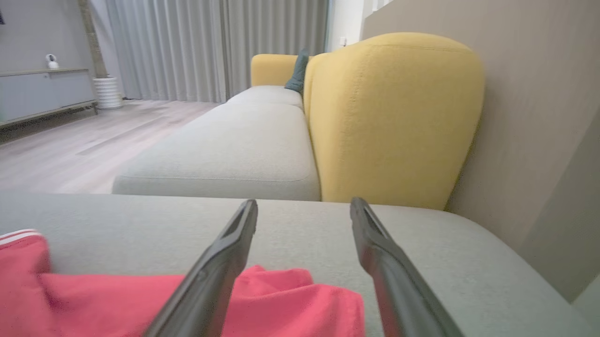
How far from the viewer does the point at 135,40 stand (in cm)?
317.8

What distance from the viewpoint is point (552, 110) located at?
359mm

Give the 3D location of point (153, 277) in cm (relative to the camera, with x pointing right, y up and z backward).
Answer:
(-12.4, -7.7, -19.2)

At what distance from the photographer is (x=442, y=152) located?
499 millimetres

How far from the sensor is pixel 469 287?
279 millimetres

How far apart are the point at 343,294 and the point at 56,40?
3.796m

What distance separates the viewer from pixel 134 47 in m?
3.224

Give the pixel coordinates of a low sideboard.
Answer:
(42, 93)

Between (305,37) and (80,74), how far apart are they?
272.9cm

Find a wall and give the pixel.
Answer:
[539, 116]

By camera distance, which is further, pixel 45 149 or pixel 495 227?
pixel 45 149

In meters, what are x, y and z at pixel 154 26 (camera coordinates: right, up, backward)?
(-2.036, 2.238, -3.120)

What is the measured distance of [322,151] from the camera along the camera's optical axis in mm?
681

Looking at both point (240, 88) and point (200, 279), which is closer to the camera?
point (200, 279)

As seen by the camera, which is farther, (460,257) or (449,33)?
(449,33)

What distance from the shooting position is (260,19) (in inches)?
123.33

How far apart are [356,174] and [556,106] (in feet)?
1.160

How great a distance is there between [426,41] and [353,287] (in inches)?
18.53

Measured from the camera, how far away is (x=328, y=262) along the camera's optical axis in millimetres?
296
